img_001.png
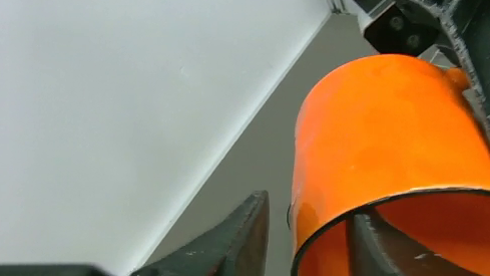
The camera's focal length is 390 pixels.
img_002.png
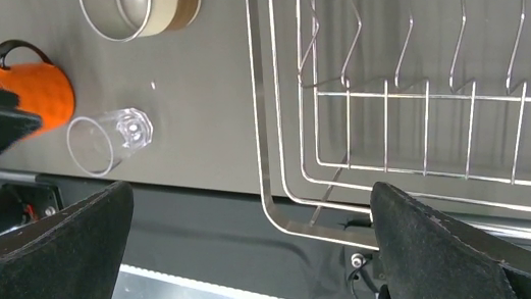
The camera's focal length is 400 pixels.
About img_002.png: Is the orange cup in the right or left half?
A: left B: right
A
